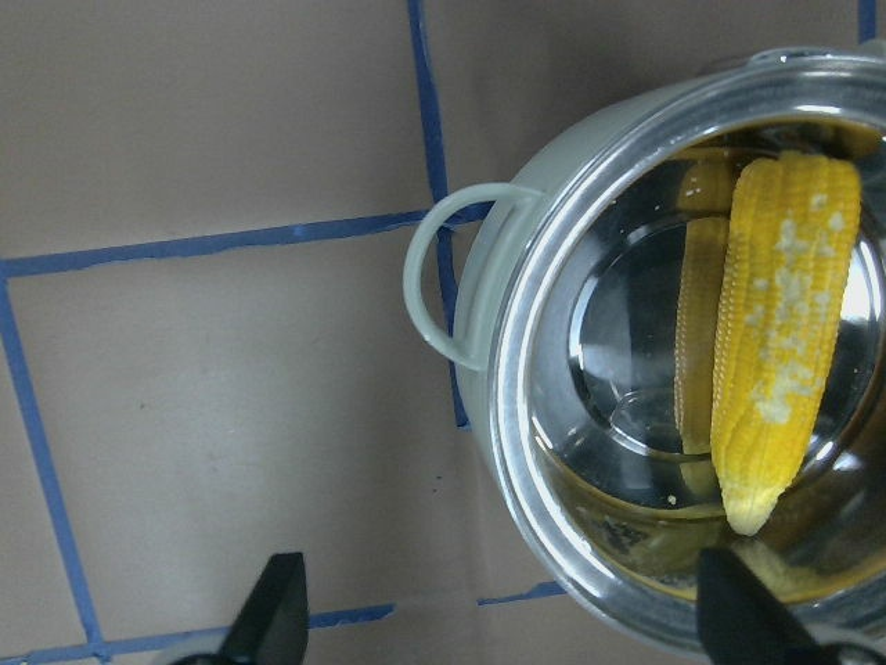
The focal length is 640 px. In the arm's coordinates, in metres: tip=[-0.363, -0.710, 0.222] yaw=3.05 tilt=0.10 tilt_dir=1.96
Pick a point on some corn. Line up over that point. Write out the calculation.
Corn: pixel (795, 201)
Spot straight below the gripper: (450, 363)
Gap right in the image ≈ 0.143 m
Gap up in the image ≈ 0.089 m
Image right, in the arm's axes = (cos(yaw), sin(yaw)) = (cos(3.05), sin(3.05)) = (-0.996, 0.091)
Image up, in the arm's axes = (-sin(yaw), cos(yaw)) = (-0.091, -0.996)
Move = gap right · image right + gap up · image up = 0.143 · (-0.996, 0.091) + 0.089 · (-0.091, -0.996) = (-0.151, -0.076) m
New position = tip + move = (-0.363, -0.710) + (-0.151, -0.076) = (-0.514, -0.786) m
Length of the move = √((-0.151)² + (-0.076)²) = 0.169 m
Lined up before the move (within 0.02 m)? 0.169 ≥ 0.02, so no
